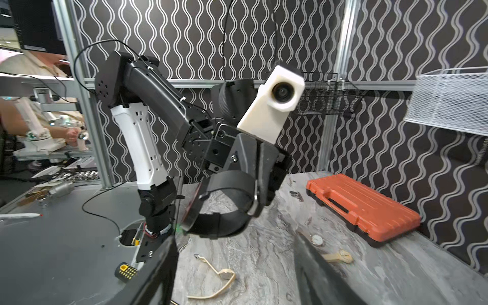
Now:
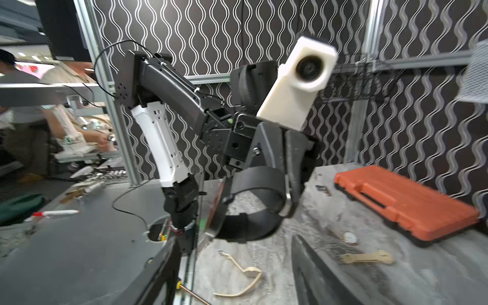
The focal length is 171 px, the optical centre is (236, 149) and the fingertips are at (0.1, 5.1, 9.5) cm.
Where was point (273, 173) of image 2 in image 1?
[246, 177]
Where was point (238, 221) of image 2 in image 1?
[211, 219]
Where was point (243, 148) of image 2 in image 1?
[222, 155]
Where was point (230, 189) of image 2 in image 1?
[206, 188]
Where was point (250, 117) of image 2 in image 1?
[230, 127]
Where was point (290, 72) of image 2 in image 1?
[267, 93]
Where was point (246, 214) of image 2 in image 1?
[219, 214]
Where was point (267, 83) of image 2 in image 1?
[245, 98]
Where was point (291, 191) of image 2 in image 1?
[258, 193]
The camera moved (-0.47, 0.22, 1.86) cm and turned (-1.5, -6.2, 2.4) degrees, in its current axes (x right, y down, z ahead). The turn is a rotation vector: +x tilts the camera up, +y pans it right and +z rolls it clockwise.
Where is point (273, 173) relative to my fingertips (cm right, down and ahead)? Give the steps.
In image 1: (246, 177)
Lens distortion: small, but non-square pixels can throw off triangulation
Depth ≈ 11.5 cm
Right of the camera = (x - centre x) * depth / focal length = (273 - 236) * 11.5 / 171 = 2.5 cm
Down from the camera = (y - centre y) * depth / focal length = (173 - 149) * 11.5 / 171 = 1.6 cm
From the fingertips = (right, down, depth) - fingertips = (2.5, 1.6, 11.5) - (0.1, 5.1, 9.5) = (2.4, -3.5, 2.0) cm
Between the fingers? no
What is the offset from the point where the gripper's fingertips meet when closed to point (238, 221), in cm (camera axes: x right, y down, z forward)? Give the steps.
In image 1: (211, 219)
Lens distortion: small
With the camera's turn undone = (211, 219) rotated by (1.5, 6.2, -2.4) degrees = (233, 214)
Shift in y = 214 - 221 = -7 px, too small to triangulate
Depth ≈ 13.2 cm
Right of the camera ≈ 0.1 cm
Down from the camera ≈ 5.2 cm
From the fingertips = (right, down, depth) - fingertips = (0.1, 5.2, 13.2) - (0.1, 5.1, 9.5) = (0.0, 0.1, 3.7) cm
Between the fingers? no
